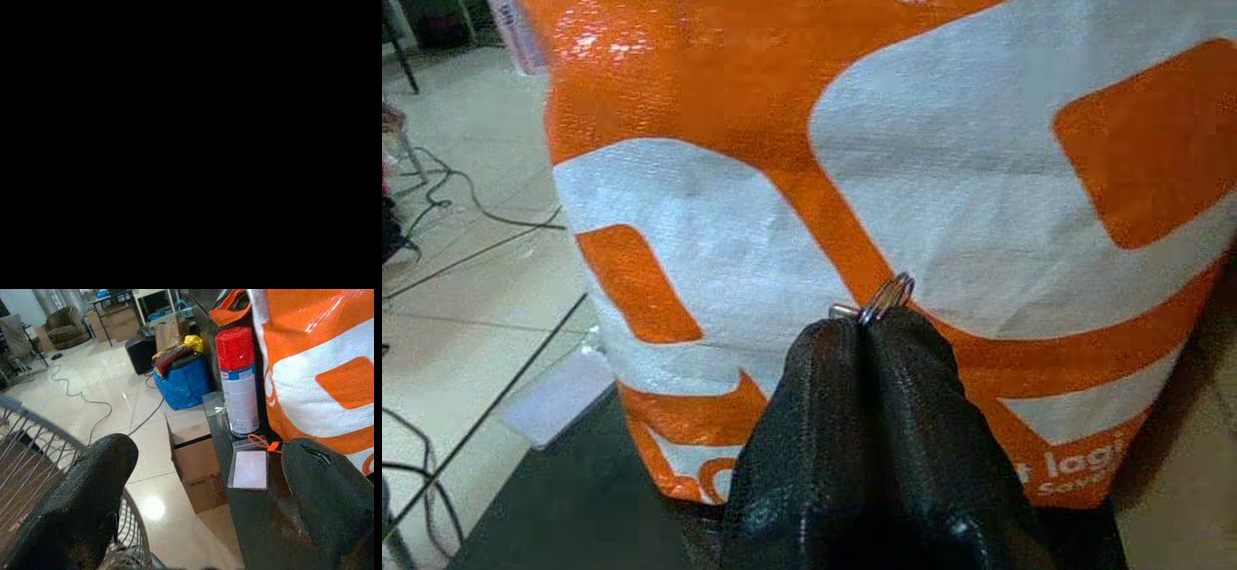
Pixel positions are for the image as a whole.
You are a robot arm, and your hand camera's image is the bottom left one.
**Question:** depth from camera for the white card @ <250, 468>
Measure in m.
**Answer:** 0.406 metres.

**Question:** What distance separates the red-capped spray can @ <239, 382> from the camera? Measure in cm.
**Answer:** 39.7 centimetres.

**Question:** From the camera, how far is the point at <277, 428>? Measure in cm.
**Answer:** 39.1 centimetres.

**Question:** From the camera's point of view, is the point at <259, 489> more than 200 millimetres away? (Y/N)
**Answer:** Y.

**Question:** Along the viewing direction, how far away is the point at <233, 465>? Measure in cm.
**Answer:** 42.3 centimetres.

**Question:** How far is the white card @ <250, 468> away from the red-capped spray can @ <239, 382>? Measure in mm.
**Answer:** 149 millimetres.

